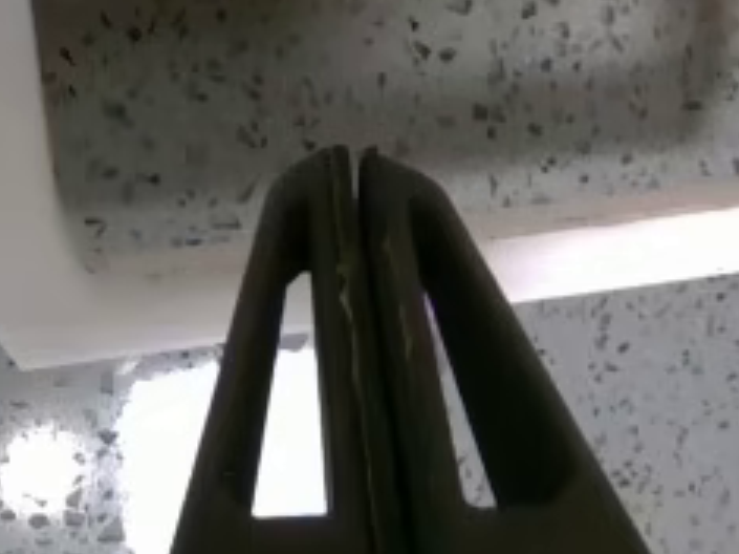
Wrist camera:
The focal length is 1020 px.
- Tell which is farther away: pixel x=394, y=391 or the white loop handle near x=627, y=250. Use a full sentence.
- When pixel x=394, y=391 and the white loop handle near x=627, y=250 are compared by camera distance, the farther is the white loop handle near x=627, y=250.
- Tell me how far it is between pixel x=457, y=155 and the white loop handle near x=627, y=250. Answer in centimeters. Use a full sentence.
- The distance separating pixel x=457, y=155 and the white loop handle near x=627, y=250 is roughly 4.4 cm.
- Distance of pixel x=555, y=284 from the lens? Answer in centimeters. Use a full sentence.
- As far as I can tell, pixel x=555, y=284 is 15.4 cm from the camera.
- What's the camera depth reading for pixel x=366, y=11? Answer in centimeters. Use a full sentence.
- From where the picture was taken, pixel x=366, y=11 is about 17.8 cm away.
